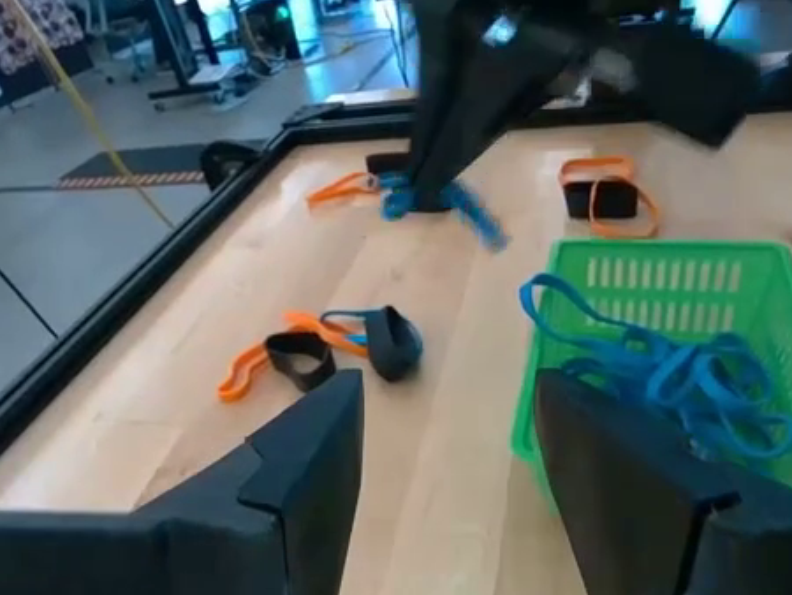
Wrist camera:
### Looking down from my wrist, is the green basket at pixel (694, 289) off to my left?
nope

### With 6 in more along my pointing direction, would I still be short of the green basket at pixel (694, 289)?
yep

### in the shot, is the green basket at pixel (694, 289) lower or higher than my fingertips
higher

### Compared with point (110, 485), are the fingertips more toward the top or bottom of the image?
top

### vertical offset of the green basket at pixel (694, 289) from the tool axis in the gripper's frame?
1.5 in down

